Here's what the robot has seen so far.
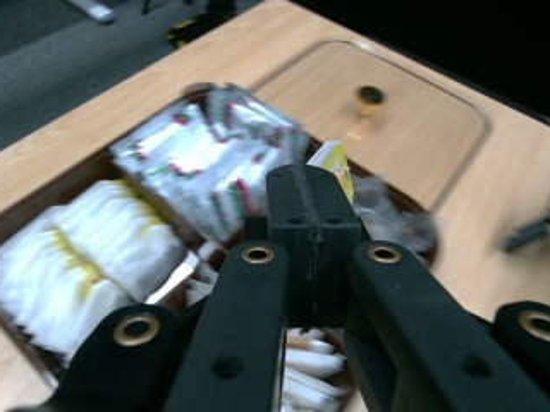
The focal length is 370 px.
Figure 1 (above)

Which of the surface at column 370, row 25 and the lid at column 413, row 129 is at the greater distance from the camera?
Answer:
surface at column 370, row 25
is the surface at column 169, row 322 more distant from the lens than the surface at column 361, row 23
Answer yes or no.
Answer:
no
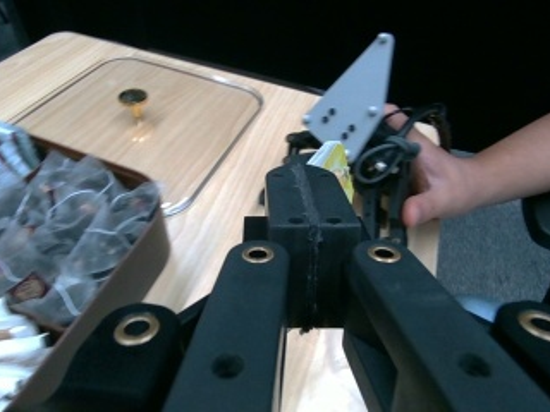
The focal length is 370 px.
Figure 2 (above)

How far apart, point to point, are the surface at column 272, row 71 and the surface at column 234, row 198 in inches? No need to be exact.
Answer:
14
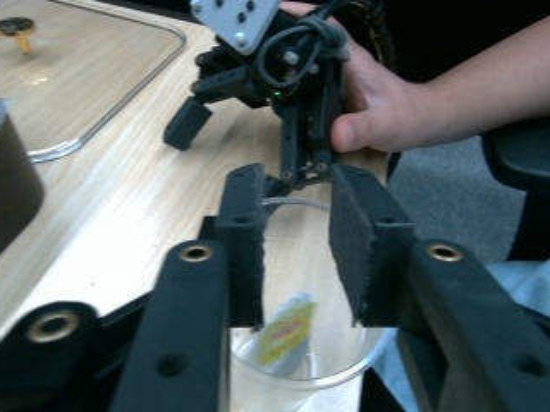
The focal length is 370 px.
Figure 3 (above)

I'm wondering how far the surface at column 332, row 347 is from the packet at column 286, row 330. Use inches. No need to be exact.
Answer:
1
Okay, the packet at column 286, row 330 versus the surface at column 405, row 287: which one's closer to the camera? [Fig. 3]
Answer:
surface at column 405, row 287
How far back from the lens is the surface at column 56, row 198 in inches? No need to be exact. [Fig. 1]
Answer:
11
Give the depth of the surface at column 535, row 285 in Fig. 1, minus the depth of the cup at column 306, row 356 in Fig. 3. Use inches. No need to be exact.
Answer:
5
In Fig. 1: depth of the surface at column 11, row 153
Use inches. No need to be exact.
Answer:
14
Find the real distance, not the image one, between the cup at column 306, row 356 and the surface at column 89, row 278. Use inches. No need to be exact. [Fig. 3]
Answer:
5
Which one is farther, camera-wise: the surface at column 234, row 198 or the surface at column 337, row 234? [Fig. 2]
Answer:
surface at column 234, row 198
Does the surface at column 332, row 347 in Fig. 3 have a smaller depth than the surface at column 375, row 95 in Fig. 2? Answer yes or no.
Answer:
yes
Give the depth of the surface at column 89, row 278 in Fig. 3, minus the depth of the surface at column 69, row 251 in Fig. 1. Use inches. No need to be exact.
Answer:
-2
